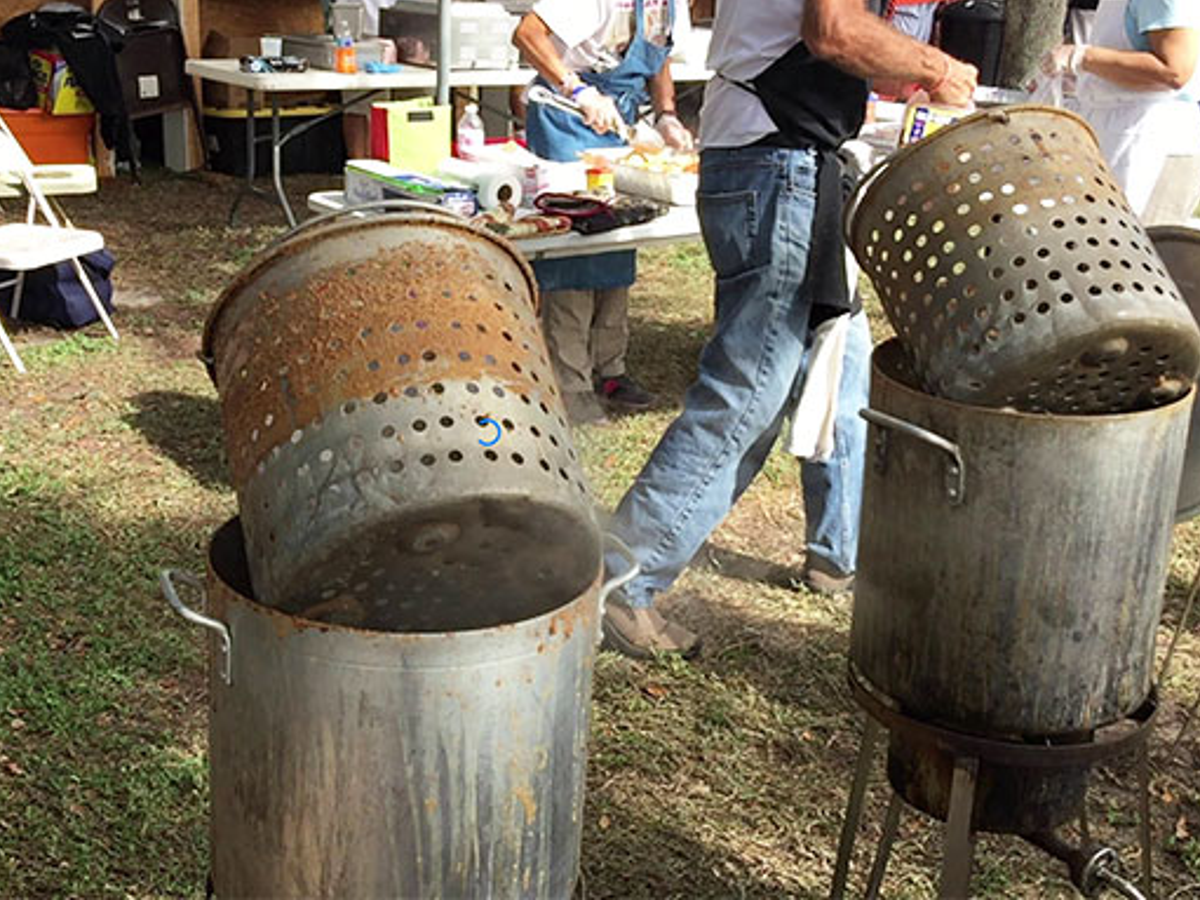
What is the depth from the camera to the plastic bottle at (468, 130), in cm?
573.4
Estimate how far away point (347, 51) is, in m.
8.52
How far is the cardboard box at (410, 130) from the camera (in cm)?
543.0
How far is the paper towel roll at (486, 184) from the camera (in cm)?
521.1
